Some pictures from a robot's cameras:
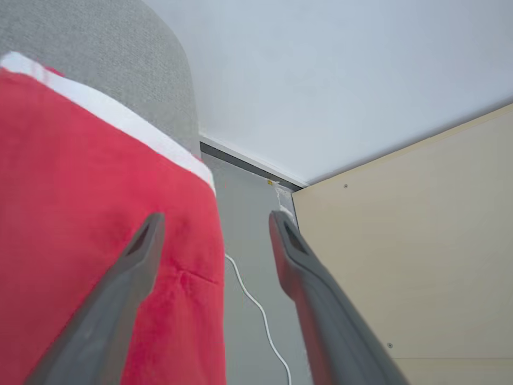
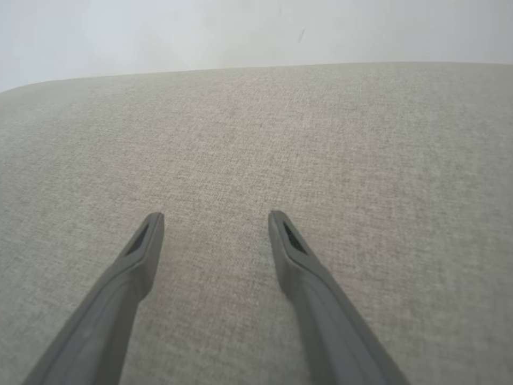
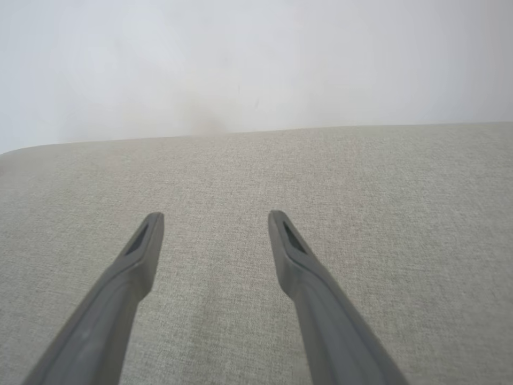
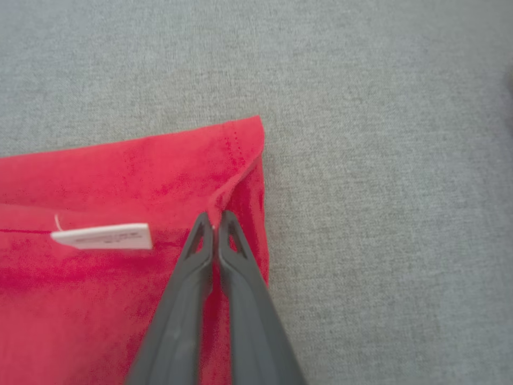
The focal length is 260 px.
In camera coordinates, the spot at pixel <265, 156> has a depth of 12.8cm.
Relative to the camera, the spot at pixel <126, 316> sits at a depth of 10.2cm.
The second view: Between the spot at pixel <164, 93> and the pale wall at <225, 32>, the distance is 28.8cm.
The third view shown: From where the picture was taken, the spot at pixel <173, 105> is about 57.2cm away.
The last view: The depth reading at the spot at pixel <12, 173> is 11.4cm.
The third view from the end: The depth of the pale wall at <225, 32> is 47.1cm.
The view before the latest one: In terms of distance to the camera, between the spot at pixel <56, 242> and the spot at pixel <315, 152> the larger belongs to the spot at pixel <315, 152>.
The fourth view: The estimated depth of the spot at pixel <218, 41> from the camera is 15.2cm.
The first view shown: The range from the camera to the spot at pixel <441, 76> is 62.3cm.
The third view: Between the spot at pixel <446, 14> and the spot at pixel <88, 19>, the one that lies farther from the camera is the spot at pixel <88, 19>.
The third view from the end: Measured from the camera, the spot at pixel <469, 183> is 11.7cm away.
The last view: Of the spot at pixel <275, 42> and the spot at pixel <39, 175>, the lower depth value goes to the spot at pixel <39, 175>.
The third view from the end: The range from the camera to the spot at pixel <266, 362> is 7.2cm.
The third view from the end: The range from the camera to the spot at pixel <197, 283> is 9.1cm.
